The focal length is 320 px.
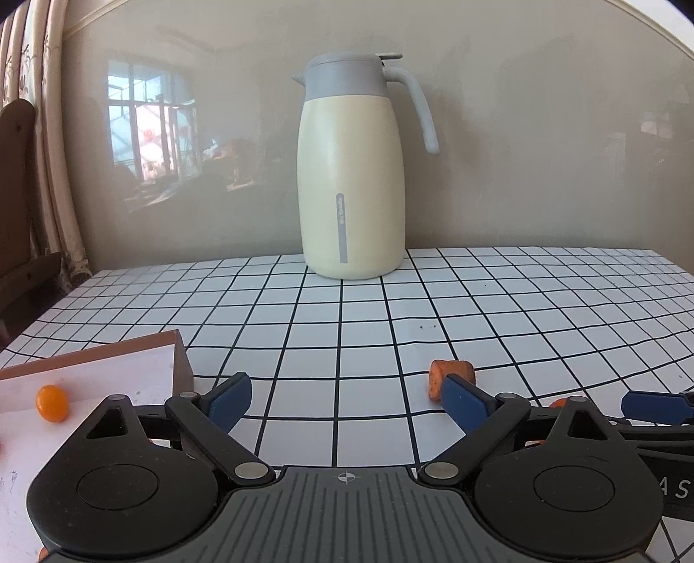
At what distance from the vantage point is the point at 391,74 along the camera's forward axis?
30.1cm

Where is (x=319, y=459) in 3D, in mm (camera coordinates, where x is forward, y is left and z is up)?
(170, 16, -92)

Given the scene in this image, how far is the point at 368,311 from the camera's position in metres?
0.320

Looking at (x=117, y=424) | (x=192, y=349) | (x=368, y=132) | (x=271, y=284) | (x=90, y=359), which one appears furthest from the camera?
(x=271, y=284)

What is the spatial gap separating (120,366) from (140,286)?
0.843 ft

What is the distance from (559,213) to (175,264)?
0.660 m

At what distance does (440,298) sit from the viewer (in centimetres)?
33.4

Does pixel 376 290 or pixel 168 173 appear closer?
pixel 376 290

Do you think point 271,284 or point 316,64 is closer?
point 316,64

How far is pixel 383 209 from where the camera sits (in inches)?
13.99

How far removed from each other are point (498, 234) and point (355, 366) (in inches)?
14.88

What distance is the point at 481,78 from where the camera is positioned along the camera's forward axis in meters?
0.380

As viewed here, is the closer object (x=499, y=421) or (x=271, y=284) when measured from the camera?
(x=499, y=421)

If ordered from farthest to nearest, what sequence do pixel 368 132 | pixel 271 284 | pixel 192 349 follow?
pixel 271 284
pixel 368 132
pixel 192 349

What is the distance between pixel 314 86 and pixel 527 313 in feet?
1.102

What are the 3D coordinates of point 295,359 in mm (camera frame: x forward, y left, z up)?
(256, 41, -48)

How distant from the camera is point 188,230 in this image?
49.5 centimetres

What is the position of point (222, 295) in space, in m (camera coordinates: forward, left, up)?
(0.369, 0.148, 0.005)

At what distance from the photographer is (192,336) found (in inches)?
11.42

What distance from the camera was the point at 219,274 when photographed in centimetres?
42.8

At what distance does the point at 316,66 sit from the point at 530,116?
0.348 metres

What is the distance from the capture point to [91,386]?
192 mm

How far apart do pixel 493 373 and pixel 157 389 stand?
0.845 ft
